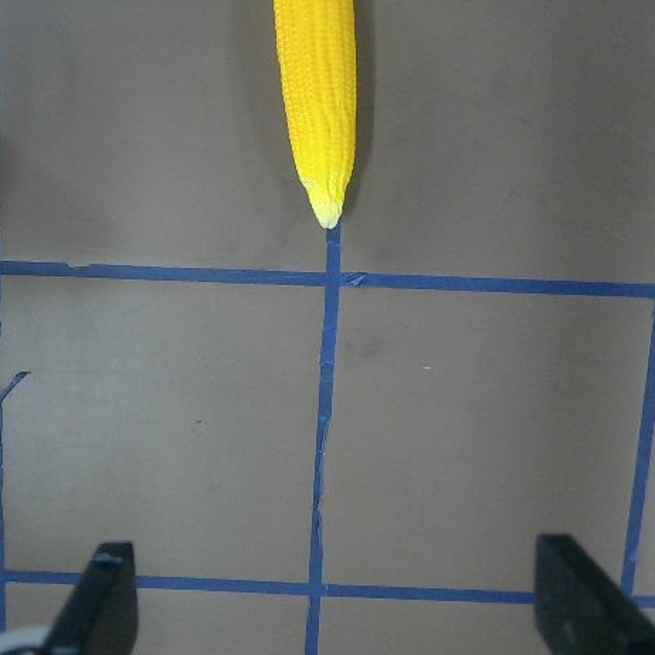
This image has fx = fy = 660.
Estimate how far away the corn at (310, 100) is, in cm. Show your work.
Actual span ≈ 4.4 cm
Endpoints: (285, 102), (354, 97)
Span in the image = √((354 - 285)² + (102 - 97)²) = 69 px
Distance from the camera = focal length · actual span / span in the image = 660 · 4.4 / 69 = 42.1 cm
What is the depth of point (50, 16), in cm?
44.6
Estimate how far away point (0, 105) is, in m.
0.455
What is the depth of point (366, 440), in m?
0.487
